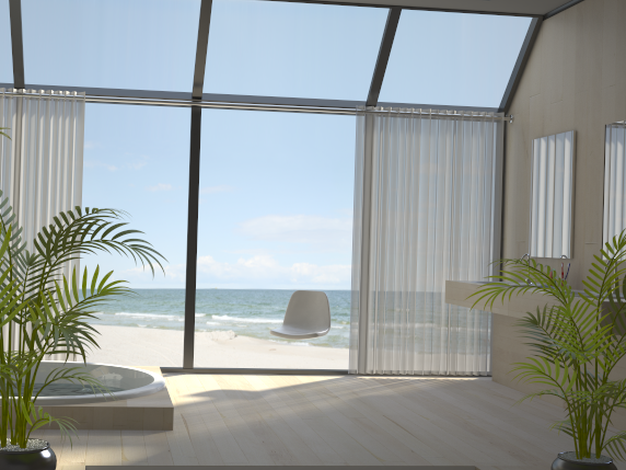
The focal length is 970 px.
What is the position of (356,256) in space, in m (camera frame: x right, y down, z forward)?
(0.33, 0.17, 7.55)

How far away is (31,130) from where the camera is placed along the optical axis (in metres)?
7.04

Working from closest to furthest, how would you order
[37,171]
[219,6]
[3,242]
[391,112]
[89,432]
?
[3,242] → [89,432] → [37,171] → [391,112] → [219,6]

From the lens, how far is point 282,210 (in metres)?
17.8

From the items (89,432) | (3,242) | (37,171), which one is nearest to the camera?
(3,242)

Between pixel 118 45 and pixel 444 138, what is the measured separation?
432 inches

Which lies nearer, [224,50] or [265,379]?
[265,379]

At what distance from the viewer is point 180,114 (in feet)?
57.7

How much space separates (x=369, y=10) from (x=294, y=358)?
6.53m

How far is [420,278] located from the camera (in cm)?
766

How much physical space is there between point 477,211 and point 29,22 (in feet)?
37.7

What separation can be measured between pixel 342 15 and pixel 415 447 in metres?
13.8

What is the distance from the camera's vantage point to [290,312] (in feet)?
23.9

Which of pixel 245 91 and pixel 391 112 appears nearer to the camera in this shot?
pixel 391 112

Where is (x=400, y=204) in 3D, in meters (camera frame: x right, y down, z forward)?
(0.67, -0.24, 7.63)

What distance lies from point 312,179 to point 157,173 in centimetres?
285

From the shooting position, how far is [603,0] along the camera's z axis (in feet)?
21.1

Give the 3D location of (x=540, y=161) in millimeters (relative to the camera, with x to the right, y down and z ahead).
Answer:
(1649, -536, 7217)

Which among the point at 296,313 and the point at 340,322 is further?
the point at 340,322

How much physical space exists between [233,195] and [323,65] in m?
2.91

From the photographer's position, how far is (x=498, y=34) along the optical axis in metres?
17.7

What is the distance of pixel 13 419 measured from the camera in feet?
16.5

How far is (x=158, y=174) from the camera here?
57.4ft
